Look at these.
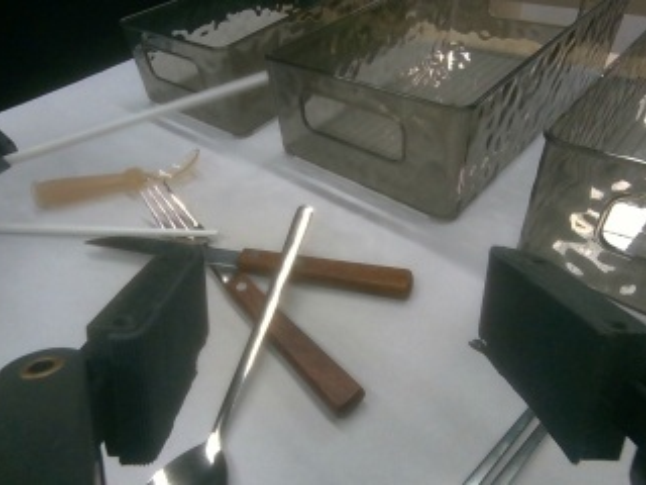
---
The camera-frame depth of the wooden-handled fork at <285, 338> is 0.21 metres.
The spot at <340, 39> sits 0.35 metres from the camera.
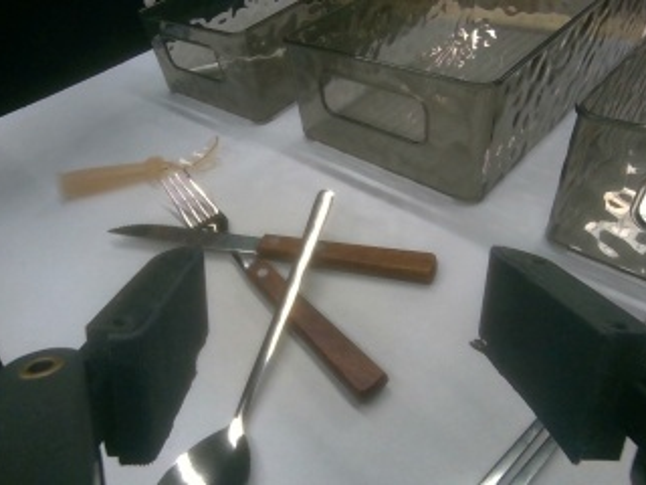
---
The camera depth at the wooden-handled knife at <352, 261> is 0.23 metres.
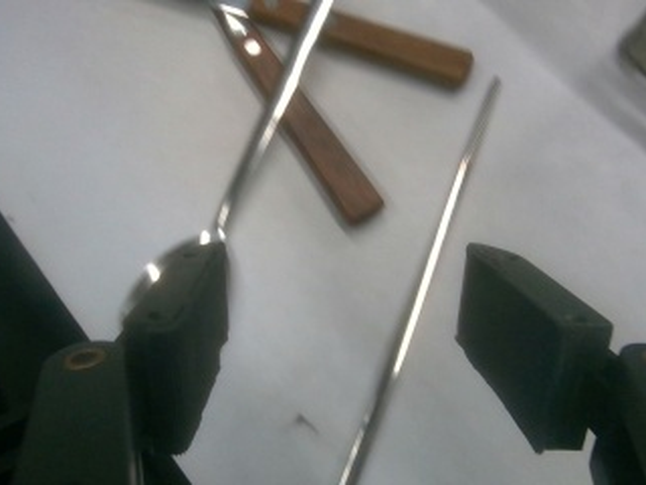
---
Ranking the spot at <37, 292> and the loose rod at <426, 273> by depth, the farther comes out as the spot at <37, 292>.
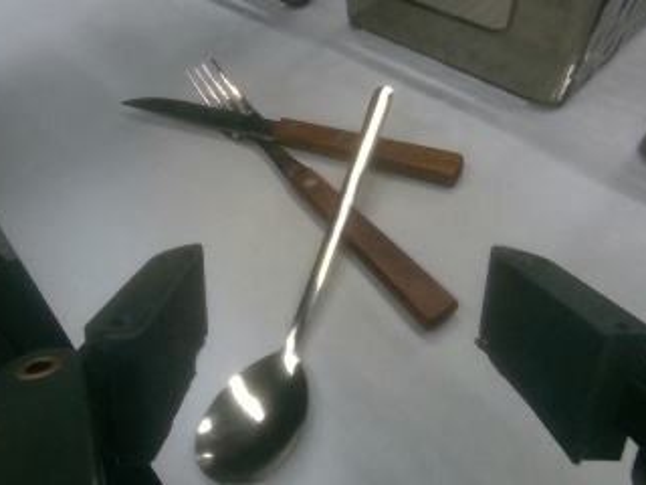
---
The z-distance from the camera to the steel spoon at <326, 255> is 0.19 metres.
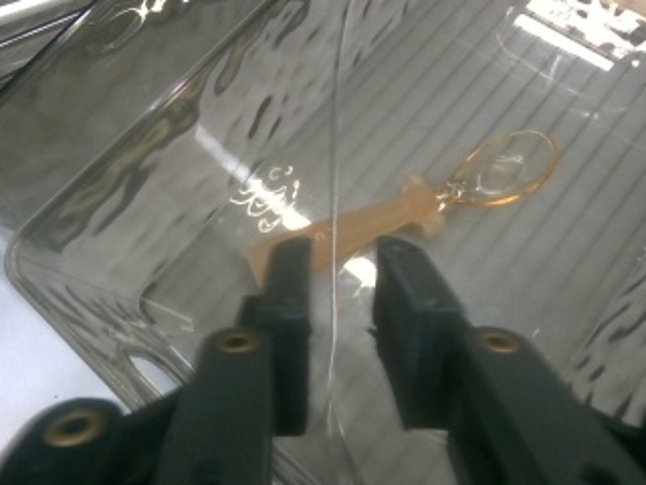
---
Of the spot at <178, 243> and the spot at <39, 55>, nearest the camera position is the spot at <39, 55>.
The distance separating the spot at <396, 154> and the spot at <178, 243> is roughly 0.10 metres.
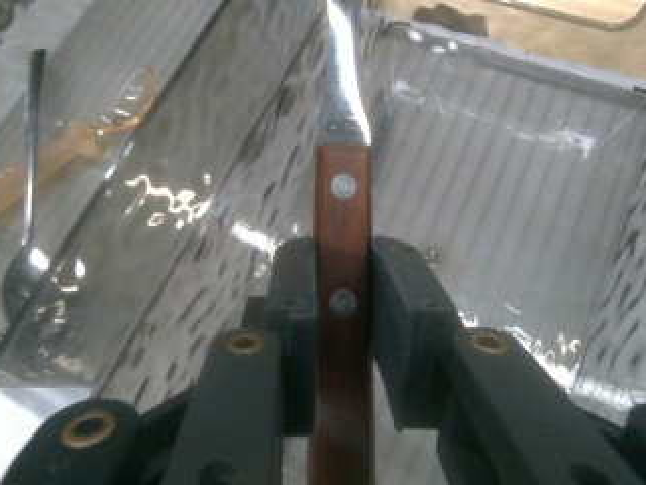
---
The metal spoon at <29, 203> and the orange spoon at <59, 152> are 0.03 metres apart.
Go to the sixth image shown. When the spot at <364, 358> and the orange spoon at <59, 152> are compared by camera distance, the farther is the orange spoon at <59, 152>.
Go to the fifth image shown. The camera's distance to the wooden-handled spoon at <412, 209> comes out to 0.18 metres.
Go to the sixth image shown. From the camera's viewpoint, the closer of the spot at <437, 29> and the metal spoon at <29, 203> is the metal spoon at <29, 203>.
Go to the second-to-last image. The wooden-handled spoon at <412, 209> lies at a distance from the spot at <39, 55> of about 0.14 metres.
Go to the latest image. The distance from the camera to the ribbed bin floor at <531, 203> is 0.22 metres.
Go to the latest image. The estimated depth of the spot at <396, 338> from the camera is 0.08 metres.
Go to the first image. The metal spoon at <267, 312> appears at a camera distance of 0.22 metres.
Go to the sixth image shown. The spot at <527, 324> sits 0.20 metres from the camera.
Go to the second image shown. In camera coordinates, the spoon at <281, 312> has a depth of 0.21 metres.
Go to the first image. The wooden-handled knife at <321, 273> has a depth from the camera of 0.24 metres.
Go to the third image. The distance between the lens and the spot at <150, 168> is 0.18 metres.
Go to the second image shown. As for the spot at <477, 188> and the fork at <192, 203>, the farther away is the fork at <192, 203>.
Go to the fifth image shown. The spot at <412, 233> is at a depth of 0.19 metres.
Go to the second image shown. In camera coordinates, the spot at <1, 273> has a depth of 0.28 metres.
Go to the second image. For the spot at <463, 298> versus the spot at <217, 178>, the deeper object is the spot at <217, 178>.
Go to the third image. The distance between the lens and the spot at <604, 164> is 0.18 metres.
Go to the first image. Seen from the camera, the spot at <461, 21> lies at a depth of 0.45 metres.
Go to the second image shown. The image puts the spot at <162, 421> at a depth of 0.07 metres.
